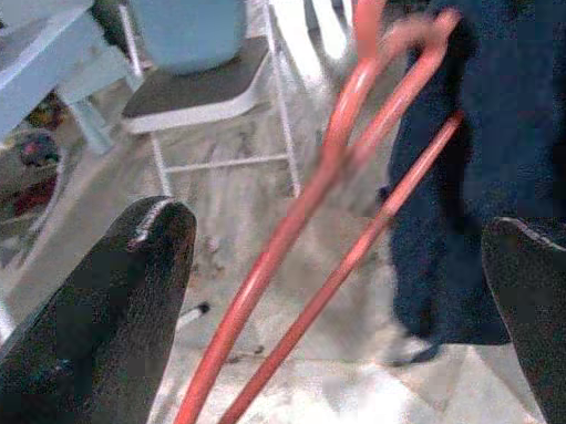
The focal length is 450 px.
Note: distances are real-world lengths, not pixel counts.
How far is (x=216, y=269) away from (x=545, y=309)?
46.55 inches

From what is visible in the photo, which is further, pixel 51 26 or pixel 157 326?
pixel 51 26

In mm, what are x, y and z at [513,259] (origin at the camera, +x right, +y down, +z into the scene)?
(45, 9, 86)

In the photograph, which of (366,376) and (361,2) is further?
(366,376)

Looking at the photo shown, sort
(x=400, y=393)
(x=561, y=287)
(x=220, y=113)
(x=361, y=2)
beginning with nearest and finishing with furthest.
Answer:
1. (x=561, y=287)
2. (x=361, y=2)
3. (x=400, y=393)
4. (x=220, y=113)

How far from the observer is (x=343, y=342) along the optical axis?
38.43 inches

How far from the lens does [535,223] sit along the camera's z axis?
0.283 ft

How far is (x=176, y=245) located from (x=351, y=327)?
0.954 m

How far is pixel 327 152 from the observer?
172 millimetres

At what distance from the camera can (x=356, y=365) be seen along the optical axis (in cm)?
93.5

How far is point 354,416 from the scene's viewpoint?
868 millimetres

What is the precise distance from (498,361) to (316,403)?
37.2 cm

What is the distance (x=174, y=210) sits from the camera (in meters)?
0.093

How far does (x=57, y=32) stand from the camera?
62.1 cm

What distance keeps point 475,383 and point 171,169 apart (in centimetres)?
95.6

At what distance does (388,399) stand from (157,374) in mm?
886

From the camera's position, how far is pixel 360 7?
0.154m

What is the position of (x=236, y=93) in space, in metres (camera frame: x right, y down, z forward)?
(-0.107, -0.272, 1.026)

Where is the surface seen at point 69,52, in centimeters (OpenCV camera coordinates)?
(-29.7, -22.2, 62.7)

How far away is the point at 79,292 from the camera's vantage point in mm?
68

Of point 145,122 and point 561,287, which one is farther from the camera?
point 145,122

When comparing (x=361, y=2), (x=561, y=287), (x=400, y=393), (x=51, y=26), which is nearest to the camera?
(x=561, y=287)
